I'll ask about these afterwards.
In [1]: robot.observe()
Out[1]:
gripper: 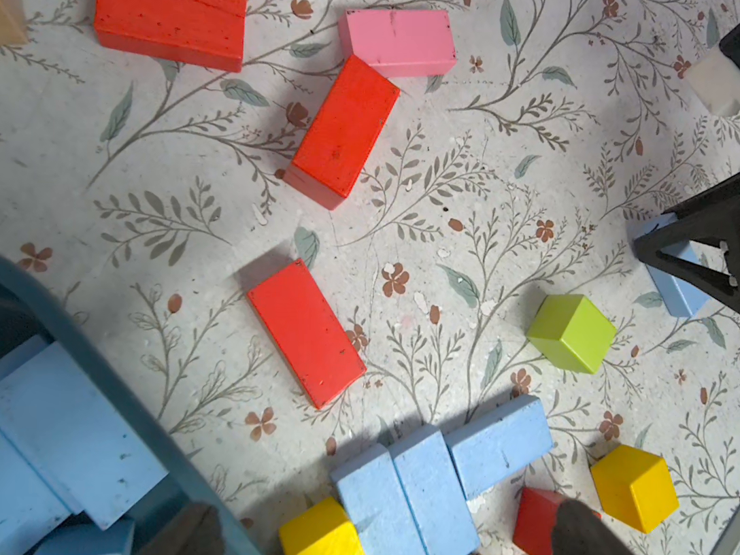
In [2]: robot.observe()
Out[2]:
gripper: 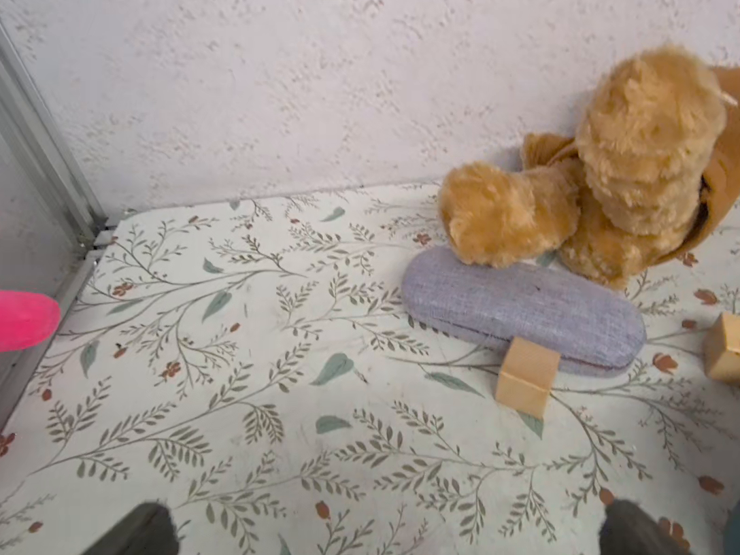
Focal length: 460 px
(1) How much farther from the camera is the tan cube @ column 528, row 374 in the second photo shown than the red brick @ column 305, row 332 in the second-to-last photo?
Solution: 5.3 cm
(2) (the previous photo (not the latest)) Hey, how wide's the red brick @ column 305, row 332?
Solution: 2.9 cm
